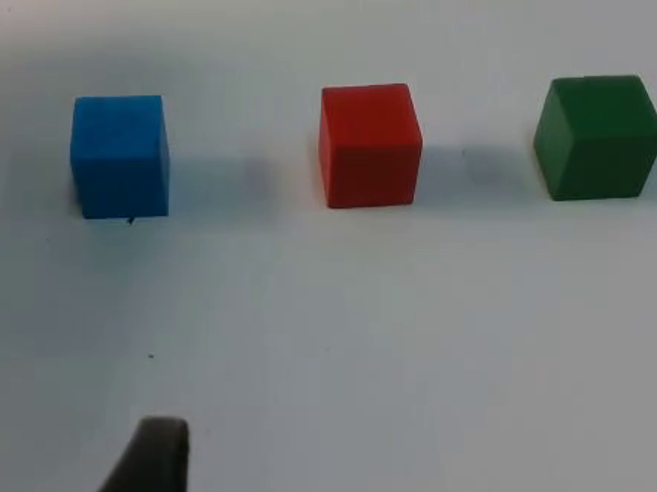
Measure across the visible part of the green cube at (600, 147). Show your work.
Real size ≈ 6.8 cm
Edges: (600, 76), (600, 197)
Size in the image = 197 - 76 = 121 px
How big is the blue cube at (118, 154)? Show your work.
Real size ≈ 6.8 cm
Edges: (117, 98), (121, 217)
Size in the image = √((121 - 117)² + (217 - 98)²) = 119 px
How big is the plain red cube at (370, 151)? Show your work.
Real size ≈ 6.8 cm
Edges: (367, 87), (374, 206)
Size in the image = √((374 - 367)² + (206 - 87)²) = 119 px
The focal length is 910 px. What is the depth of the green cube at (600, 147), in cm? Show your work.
Distance = focal length × real size / size in the image = 910 × 6.8 / 121 = 51.1 cm
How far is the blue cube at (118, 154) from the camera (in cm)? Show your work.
Distance = focal length × real size / size in the image = 910 × 6.8 / 119 = 52.0 cm
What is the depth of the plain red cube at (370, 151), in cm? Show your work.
Distance = focal length × real size / size in the image = 910 × 6.8 / 119 = 52.0 cm
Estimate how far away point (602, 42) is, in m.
0.609
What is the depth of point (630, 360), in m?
0.451
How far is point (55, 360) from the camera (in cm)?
46.7
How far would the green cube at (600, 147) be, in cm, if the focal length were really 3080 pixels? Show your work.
Distance = focal length × real size / size in the image = 3080 × 6.8 / 121 = 173.1 cm
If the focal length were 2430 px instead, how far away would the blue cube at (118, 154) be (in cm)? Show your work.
Distance = focal length × real size / size in the image = 2430 × 6.8 / 119 = 138.9 cm
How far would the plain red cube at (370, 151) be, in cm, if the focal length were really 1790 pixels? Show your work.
Distance = focal length × real size / size in the image = 1790 × 6.8 / 119 = 102.3 cm
